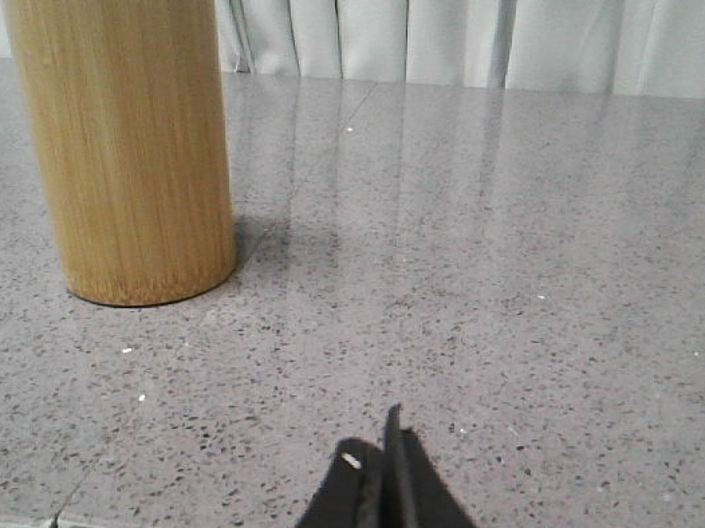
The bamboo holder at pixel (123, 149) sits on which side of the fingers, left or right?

left

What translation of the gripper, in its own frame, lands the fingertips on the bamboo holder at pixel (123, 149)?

Left 10.0 cm, up 3.7 cm and forward 16.8 cm.

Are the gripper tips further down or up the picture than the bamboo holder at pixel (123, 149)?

Down.

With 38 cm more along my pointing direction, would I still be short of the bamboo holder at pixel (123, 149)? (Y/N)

N.

